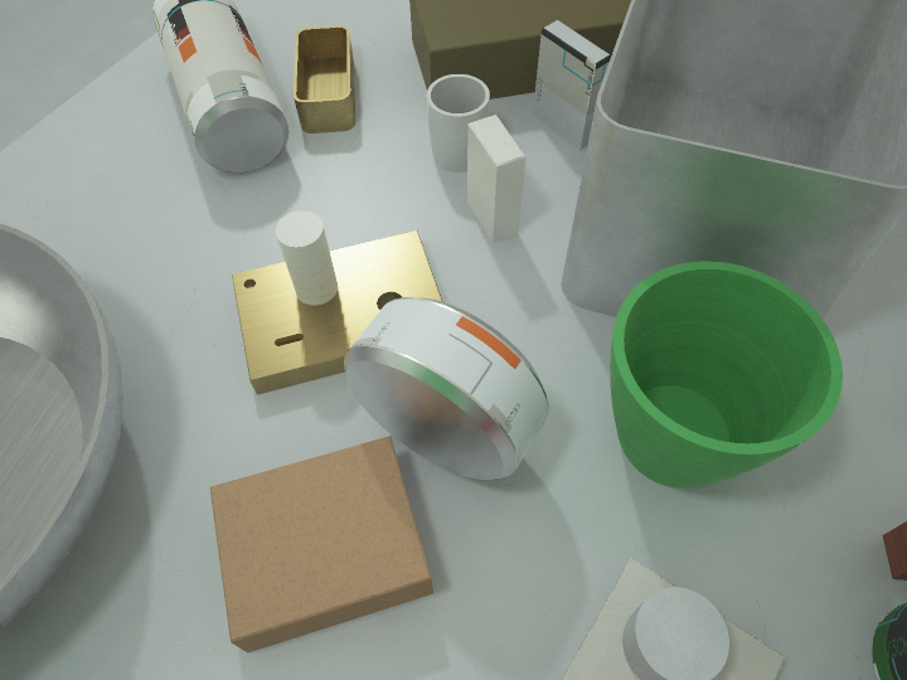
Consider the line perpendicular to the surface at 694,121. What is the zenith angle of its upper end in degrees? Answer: 0
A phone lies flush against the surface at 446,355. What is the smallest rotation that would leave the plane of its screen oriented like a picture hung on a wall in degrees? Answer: 84
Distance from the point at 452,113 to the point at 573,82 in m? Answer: 0.07
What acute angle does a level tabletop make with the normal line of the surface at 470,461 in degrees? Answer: 0
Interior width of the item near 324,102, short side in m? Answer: 0.03
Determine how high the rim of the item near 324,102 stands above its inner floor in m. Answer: 0.02
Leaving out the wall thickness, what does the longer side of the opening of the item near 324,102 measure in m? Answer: 0.07
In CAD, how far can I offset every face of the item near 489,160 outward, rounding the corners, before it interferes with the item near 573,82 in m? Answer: 0.06
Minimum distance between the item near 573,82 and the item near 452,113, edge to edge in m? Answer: 0.04
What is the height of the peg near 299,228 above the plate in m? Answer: 0.05
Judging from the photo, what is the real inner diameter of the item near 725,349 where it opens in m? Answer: 0.08
